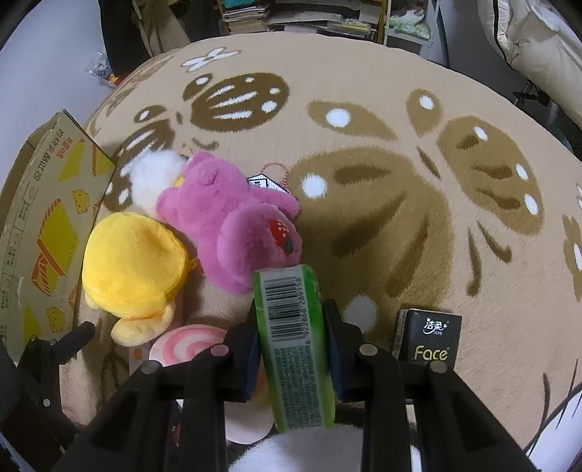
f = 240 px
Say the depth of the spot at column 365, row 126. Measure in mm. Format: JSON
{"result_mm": 204}
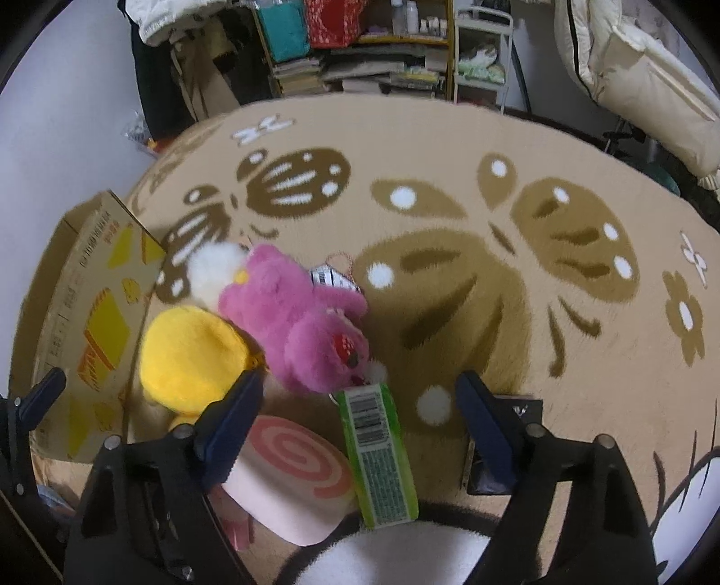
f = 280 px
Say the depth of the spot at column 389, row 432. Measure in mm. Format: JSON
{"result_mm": 122}
